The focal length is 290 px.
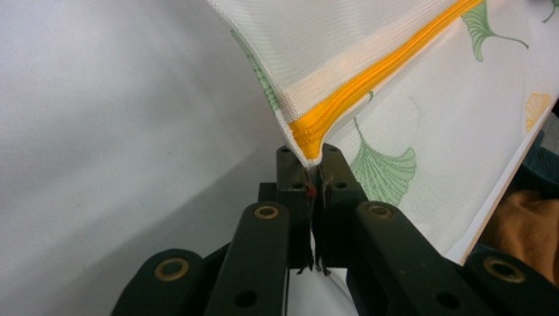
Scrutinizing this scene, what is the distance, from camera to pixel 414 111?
17.6 centimetres

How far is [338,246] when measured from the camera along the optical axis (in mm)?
79

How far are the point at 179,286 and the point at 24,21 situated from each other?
12.4 centimetres

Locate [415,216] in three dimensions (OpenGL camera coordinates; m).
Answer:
(0.078, -0.033, -0.163)

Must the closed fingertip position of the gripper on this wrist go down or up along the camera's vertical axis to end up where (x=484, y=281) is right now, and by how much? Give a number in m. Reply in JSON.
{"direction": "down", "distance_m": 0.021}

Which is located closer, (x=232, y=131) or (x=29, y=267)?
(x=29, y=267)

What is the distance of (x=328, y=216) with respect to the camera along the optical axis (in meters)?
0.077

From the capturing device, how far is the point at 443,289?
4.8 cm

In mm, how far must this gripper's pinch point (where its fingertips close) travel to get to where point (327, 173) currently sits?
24

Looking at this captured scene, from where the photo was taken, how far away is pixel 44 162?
0.330 ft

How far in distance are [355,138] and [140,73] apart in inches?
4.20

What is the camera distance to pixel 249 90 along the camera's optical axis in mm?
120

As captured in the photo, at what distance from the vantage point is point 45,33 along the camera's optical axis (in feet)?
0.363

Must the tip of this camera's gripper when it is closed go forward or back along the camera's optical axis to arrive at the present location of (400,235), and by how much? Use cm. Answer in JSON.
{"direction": "back", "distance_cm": 5.0}

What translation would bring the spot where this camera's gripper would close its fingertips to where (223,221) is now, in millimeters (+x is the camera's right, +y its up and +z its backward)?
(-33, -25, -8)

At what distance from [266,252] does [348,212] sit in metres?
0.028

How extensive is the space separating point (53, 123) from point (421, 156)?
18.1cm

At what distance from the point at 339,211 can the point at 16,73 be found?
0.124 meters

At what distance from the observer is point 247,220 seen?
6.7 centimetres

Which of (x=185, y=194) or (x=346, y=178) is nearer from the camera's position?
(x=346, y=178)

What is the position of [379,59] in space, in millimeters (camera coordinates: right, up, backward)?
(56, 55, -160)

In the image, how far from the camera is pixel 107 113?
0.111m

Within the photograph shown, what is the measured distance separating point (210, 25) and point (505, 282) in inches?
5.31

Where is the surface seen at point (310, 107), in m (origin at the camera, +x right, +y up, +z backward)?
(0.012, 0.020, -0.112)
